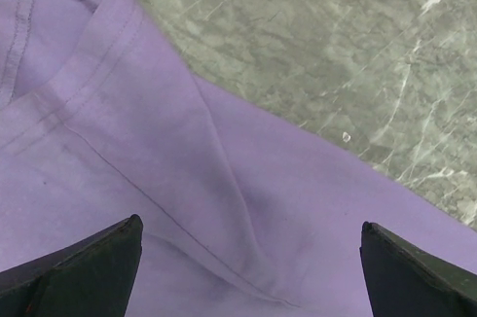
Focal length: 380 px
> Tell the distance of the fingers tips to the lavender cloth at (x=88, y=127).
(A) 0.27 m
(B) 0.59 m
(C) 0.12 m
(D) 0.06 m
C
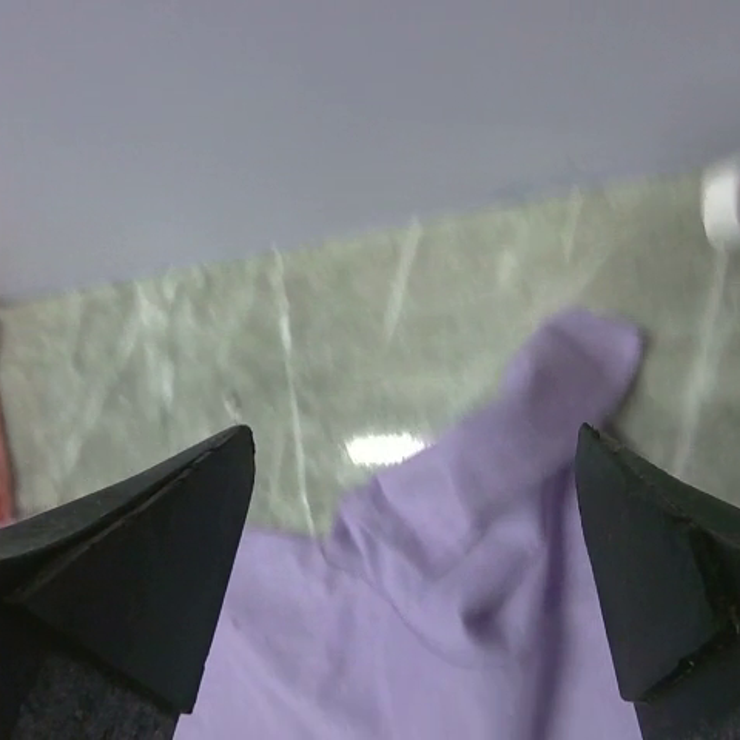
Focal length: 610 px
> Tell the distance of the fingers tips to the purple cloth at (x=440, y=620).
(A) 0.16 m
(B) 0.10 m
A
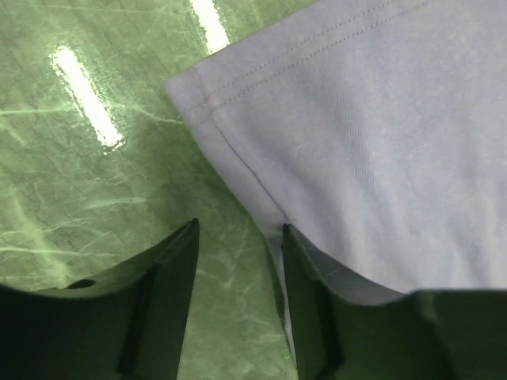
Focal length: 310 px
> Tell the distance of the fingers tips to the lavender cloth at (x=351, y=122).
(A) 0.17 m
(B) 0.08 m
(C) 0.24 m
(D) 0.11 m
B
